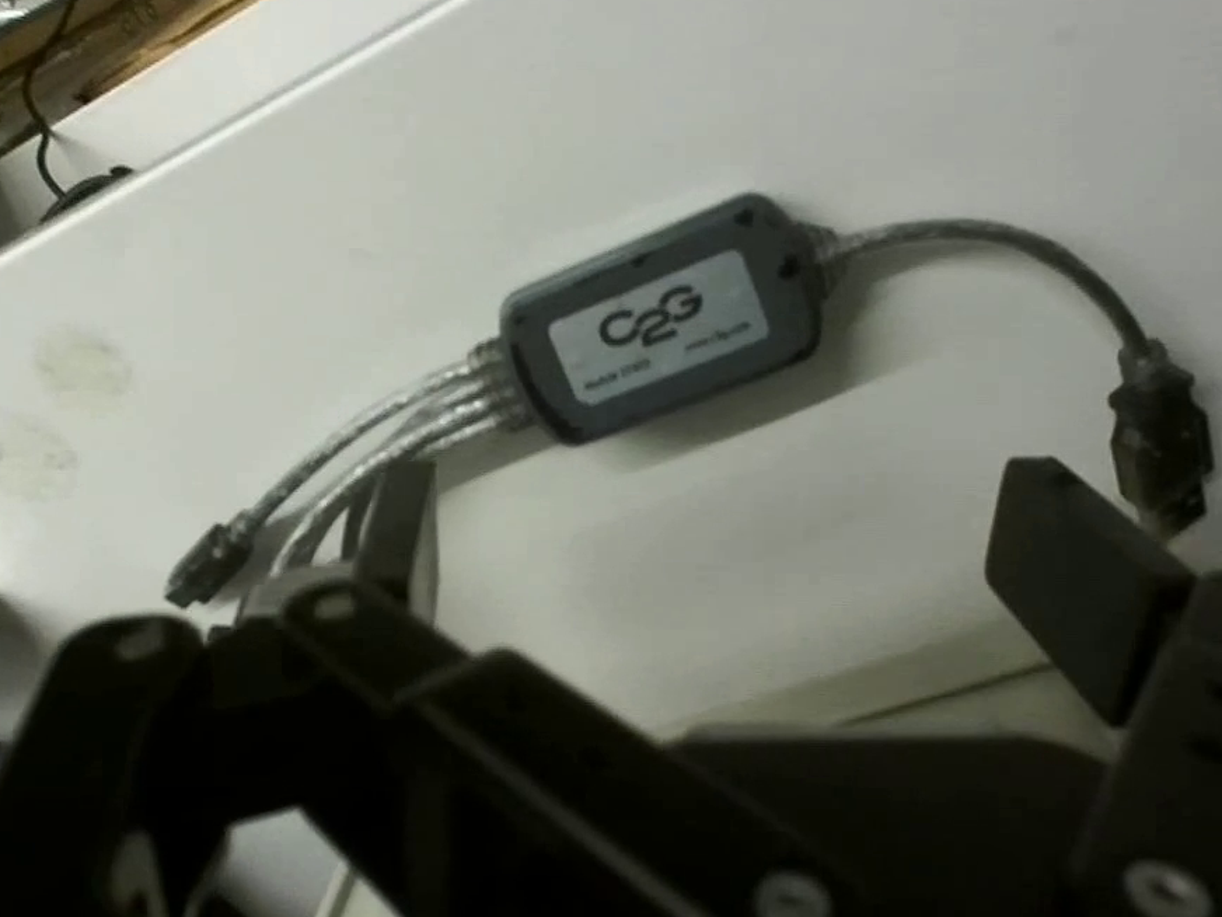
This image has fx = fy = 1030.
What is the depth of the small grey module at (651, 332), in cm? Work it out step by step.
Real span ≈ 3.8 cm
Edges: (562, 368), (756, 290)
Apparent span = √((756 − 562)² + (368 − 290)²) = 209 px
Distance from the camera = focal length × real span / apparent span = 1030 × 3.8 / 209 = 18.7 cm
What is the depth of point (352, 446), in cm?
21.3
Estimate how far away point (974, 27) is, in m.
0.17
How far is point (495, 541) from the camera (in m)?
0.23
